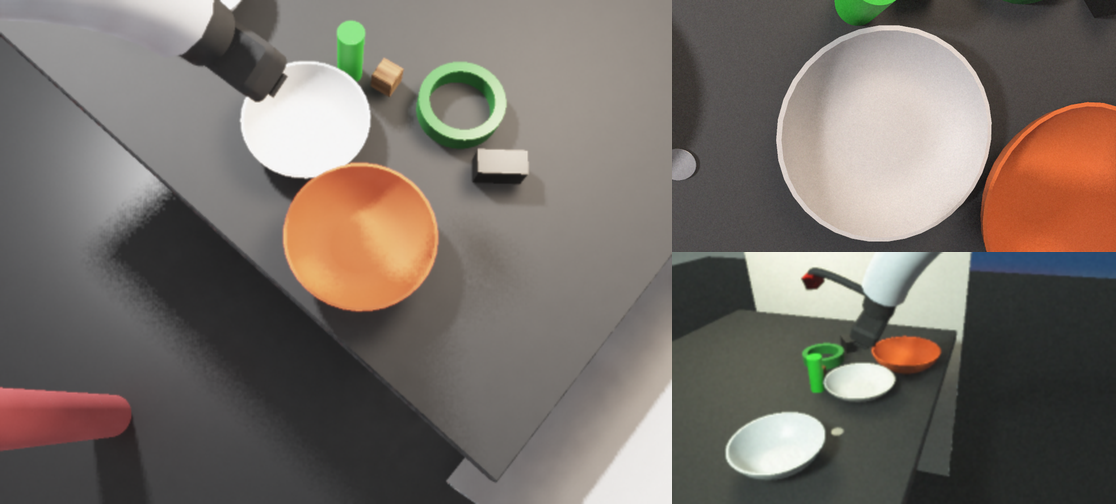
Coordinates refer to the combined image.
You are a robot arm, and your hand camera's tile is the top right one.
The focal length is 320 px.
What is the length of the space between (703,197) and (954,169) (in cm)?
17.9

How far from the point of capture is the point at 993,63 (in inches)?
9.84

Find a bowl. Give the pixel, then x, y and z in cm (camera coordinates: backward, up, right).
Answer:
(883, 133), at (-23.4, -0.6, -0.8)

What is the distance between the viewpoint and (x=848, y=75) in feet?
0.708

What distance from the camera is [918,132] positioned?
241 mm

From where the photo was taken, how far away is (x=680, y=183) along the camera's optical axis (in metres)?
0.211

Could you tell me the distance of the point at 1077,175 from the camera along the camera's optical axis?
28.5cm

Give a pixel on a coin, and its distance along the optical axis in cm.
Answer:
(682, 164), 20.7 cm

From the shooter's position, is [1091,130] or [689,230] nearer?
[689,230]

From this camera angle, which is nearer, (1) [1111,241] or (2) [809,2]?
(2) [809,2]

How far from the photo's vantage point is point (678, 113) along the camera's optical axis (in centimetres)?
20.3

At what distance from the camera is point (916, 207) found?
0.237 metres

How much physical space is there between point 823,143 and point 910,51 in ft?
0.288

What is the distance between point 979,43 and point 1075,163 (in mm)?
142

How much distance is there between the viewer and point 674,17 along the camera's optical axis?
19.3 cm

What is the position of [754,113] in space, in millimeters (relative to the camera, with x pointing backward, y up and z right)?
(-214, 8, -95)

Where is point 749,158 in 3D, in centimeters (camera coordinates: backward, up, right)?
(-21.8, -2.2, -10.0)

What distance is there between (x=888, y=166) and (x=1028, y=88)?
133 millimetres

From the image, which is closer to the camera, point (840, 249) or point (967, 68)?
point (967, 68)
